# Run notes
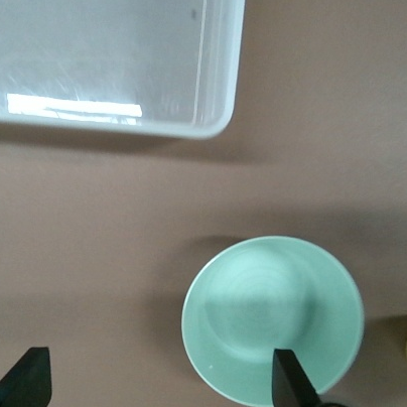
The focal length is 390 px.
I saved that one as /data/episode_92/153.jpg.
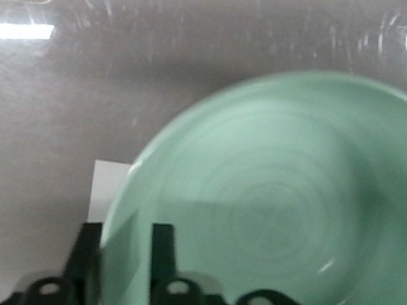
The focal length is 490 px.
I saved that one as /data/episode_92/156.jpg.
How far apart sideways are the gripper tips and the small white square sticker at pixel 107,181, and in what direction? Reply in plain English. Roughly 0.8 cm to the left.
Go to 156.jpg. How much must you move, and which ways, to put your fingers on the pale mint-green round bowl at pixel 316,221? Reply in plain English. Approximately 7.2 cm to the right, 0.9 cm up and 2.3 cm forward.
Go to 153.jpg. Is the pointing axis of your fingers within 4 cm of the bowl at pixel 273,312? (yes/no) No.
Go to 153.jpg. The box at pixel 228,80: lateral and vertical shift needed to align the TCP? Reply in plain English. Correction is 3.5 cm to the right and 14.1 cm up.
